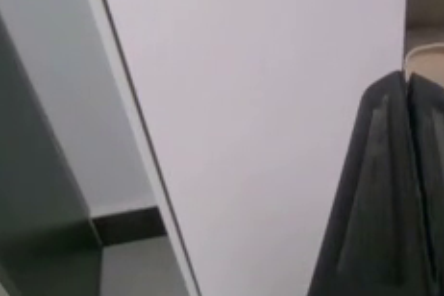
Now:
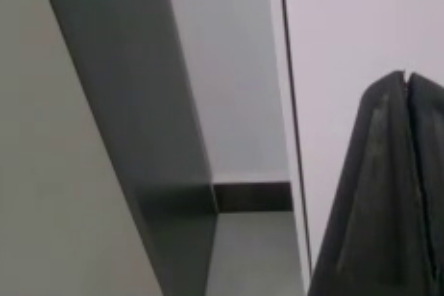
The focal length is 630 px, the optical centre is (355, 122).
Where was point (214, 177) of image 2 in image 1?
[91, 211]
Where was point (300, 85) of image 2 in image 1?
[147, 106]
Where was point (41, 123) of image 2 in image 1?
out of view
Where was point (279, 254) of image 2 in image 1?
[169, 280]
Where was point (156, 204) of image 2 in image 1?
[21, 252]
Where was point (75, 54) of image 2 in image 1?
out of view
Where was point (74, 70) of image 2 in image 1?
out of view
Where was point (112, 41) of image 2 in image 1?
out of view
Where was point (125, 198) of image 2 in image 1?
out of view
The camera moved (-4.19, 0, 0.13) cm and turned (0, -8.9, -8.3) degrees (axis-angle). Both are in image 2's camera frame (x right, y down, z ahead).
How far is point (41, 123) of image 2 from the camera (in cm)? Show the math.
In image 1: out of view, so can't triangulate
Depth by eye ≈ 58.8 cm
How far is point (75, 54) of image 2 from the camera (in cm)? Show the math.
In image 1: out of view, so can't triangulate
Depth by eye ≈ 54.1 cm
